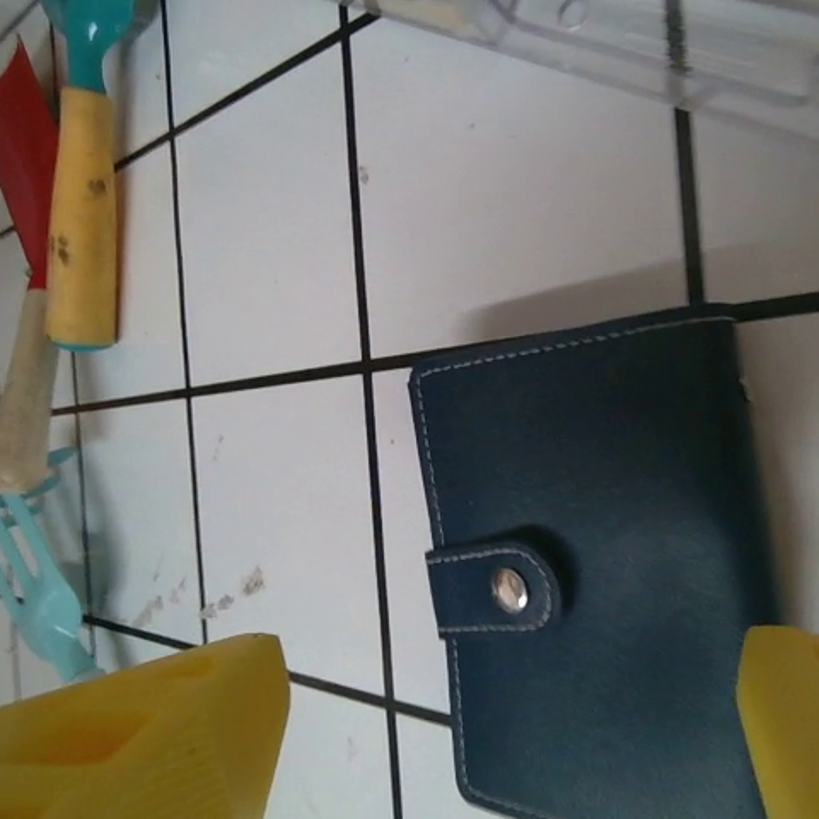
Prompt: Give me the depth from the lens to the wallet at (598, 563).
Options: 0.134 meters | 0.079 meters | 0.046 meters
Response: 0.134 meters

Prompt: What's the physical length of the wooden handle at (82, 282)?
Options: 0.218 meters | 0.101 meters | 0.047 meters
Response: 0.101 meters

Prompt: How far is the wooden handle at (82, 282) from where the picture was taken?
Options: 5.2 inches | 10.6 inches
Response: 10.6 inches

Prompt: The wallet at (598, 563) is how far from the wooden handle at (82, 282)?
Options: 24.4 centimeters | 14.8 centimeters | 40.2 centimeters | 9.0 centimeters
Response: 24.4 centimeters

